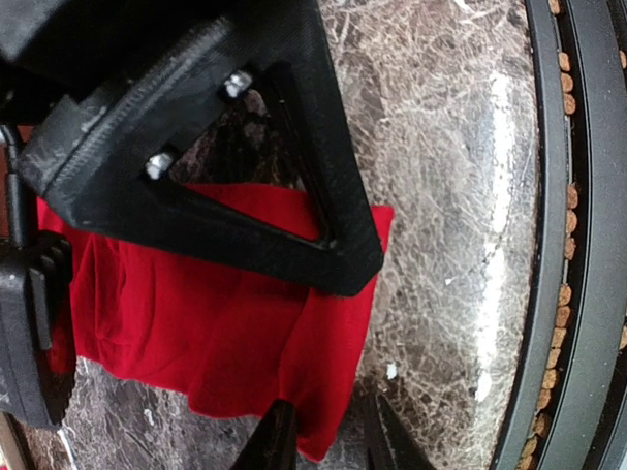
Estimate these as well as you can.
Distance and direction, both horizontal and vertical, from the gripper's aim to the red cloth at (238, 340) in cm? 3.0 centimeters to the left, 0.4 centimeters up.
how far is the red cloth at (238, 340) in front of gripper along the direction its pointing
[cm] 2.4 centimeters.
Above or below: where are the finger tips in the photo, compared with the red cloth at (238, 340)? Below.
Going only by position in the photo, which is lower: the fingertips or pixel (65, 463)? Pixel (65, 463).
